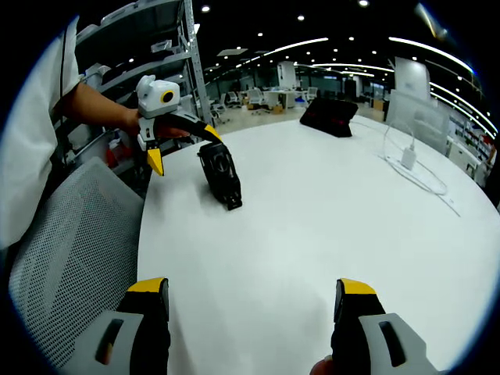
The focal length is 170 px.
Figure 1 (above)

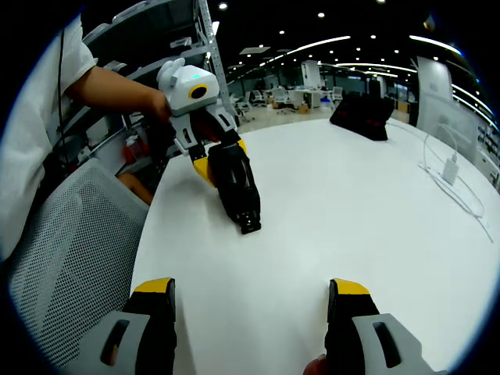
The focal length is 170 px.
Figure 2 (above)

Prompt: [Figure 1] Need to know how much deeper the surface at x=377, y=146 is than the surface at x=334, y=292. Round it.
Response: 26 cm.

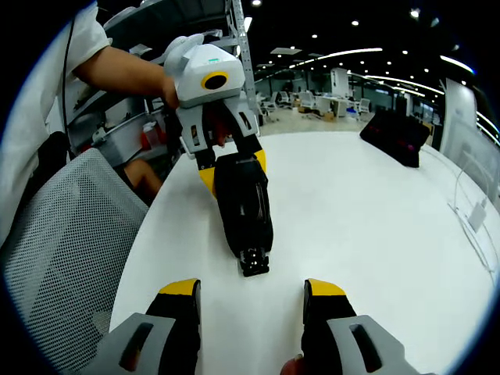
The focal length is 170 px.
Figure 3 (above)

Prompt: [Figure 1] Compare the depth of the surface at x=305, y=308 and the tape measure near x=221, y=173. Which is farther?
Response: The tape measure near x=221, y=173.

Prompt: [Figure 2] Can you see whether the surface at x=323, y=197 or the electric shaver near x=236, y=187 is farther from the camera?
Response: The surface at x=323, y=197.

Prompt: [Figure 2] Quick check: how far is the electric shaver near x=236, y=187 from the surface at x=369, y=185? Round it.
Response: 20 cm.

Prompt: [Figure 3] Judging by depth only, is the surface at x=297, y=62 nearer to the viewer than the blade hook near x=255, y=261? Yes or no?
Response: No.

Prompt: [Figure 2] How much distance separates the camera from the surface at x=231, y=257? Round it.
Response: 17 cm.

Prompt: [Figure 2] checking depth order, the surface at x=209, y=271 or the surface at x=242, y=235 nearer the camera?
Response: The surface at x=209, y=271.

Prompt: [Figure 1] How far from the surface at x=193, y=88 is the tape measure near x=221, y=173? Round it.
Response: 128 cm.

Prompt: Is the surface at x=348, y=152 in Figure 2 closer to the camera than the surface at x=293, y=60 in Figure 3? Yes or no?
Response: Yes.

